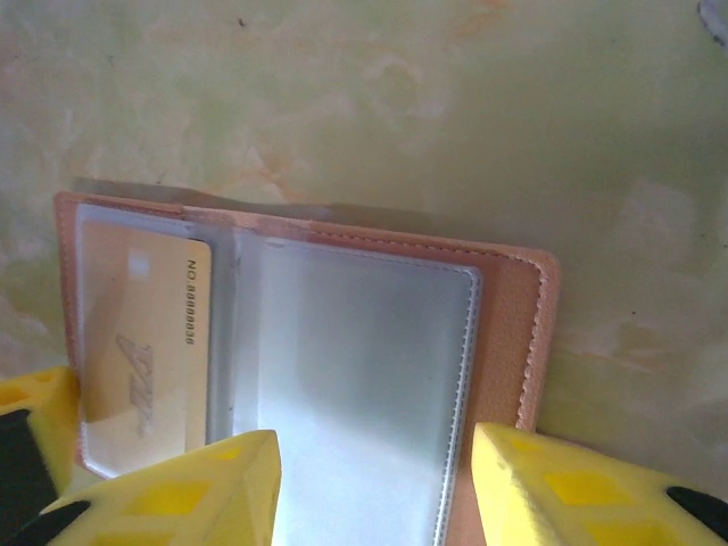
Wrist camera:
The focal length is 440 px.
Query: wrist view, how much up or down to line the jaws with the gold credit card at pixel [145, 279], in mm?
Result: up: 14
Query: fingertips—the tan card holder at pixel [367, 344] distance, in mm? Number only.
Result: 26
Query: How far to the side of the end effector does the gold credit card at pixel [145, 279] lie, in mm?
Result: left: 70
